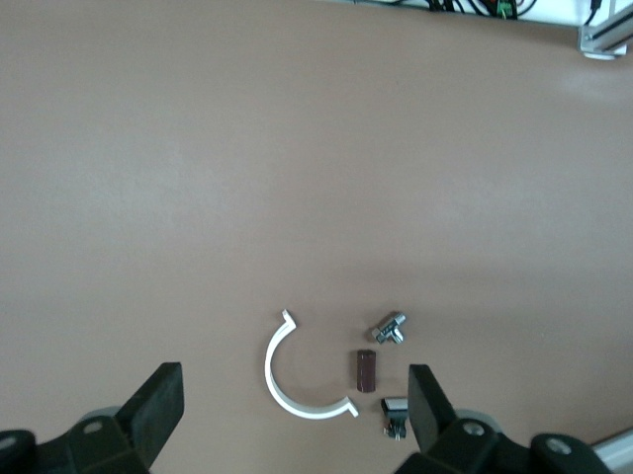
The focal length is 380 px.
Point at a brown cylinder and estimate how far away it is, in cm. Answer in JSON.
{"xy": [366, 357], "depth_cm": 59.5}
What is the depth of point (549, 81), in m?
0.628
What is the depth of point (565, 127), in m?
0.634
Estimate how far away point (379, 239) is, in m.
0.613
